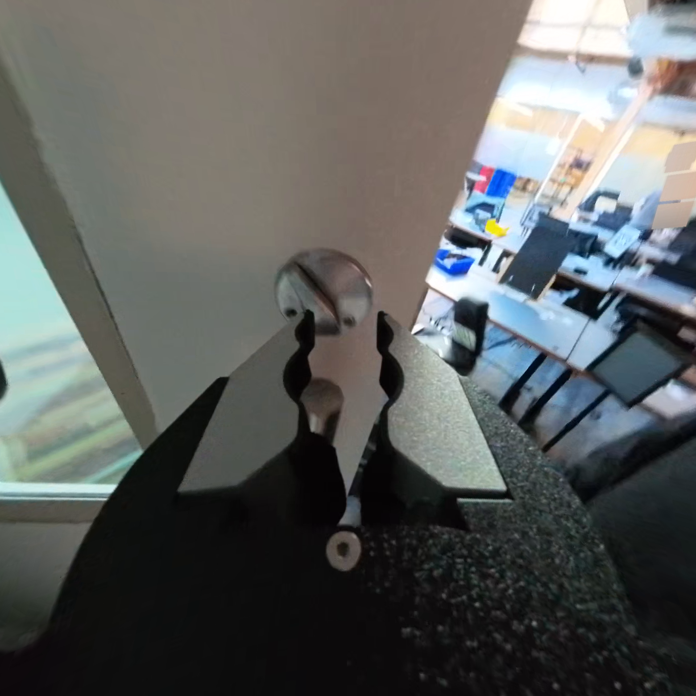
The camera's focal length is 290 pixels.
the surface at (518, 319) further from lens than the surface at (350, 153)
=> Yes
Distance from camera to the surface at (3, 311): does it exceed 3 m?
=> No
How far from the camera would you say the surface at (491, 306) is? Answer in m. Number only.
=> 2.00
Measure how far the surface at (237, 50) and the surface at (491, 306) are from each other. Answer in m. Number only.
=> 2.15
